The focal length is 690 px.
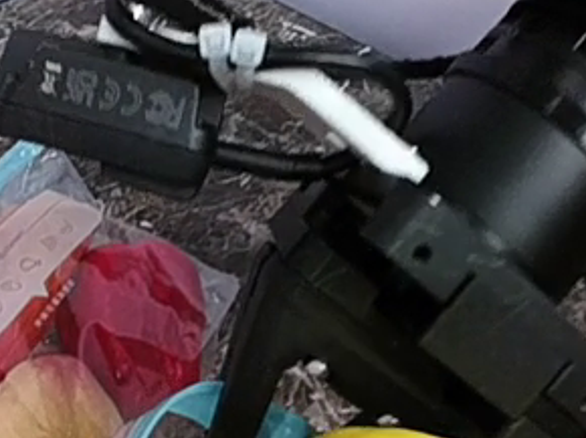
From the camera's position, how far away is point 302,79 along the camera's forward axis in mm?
133

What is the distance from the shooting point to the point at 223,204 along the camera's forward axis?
19.08 inches

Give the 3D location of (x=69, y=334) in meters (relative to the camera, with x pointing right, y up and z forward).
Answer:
(-0.100, -0.050, 0.295)

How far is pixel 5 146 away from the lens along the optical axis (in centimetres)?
47.8

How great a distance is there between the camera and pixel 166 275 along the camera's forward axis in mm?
333

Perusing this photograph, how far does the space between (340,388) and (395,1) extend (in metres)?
0.674

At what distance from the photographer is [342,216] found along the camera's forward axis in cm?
15.5

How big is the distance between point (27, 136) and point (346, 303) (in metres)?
0.075

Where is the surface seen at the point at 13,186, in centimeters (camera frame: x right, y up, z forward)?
(-15.4, 1.8, 36.0)

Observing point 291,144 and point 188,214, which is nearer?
point 188,214

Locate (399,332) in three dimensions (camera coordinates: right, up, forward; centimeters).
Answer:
(2.2, -2.4, 14.2)

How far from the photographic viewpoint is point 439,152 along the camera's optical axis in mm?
145

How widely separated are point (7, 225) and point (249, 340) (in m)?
0.196

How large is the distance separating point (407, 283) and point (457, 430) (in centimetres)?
3.9

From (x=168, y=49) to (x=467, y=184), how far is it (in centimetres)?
6.6

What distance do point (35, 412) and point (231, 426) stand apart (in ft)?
0.457

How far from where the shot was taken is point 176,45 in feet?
0.431

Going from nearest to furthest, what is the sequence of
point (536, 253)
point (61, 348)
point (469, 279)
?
1. point (469, 279)
2. point (536, 253)
3. point (61, 348)

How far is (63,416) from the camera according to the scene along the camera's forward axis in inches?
10.33

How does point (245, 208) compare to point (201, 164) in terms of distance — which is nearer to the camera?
point (201, 164)

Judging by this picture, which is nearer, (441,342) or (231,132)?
(441,342)

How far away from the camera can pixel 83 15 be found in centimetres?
64.1

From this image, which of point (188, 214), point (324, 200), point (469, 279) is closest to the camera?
point (469, 279)
